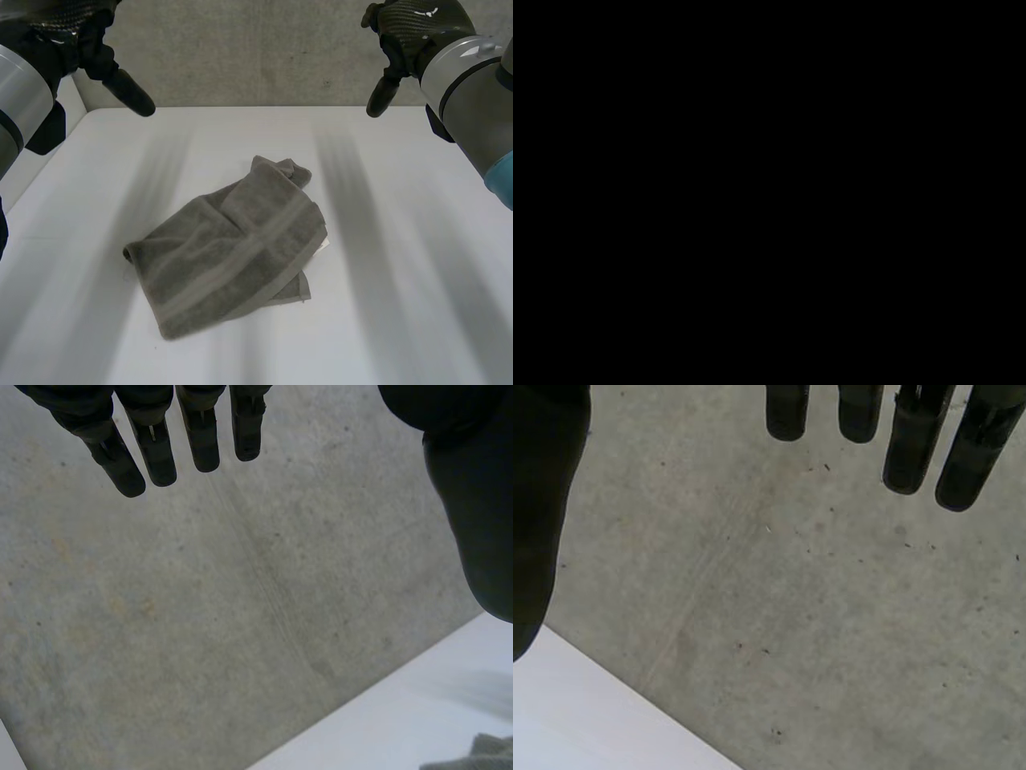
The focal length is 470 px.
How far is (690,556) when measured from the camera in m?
0.690

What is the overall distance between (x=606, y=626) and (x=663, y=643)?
98 millimetres

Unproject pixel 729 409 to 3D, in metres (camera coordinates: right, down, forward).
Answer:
(-0.056, -0.233, 0.671)

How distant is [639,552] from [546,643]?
197mm

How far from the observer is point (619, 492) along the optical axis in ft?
2.348

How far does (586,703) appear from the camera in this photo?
619 mm

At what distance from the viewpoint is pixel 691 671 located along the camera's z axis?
0.693 meters

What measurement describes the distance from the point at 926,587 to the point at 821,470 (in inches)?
8.16

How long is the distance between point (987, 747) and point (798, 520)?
1.259ft

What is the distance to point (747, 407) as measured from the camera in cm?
66.4

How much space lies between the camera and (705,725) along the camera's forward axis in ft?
2.260

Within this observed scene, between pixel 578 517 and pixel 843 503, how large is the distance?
0.406m

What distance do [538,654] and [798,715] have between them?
1.247 ft

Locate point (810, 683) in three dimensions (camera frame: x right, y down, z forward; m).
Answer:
(0.057, 0.147, 0.649)

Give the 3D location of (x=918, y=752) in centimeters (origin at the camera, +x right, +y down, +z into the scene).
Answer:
(19.8, 23.3, 61.4)

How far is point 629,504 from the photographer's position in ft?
2.334

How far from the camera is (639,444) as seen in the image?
706mm

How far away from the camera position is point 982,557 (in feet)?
1.941
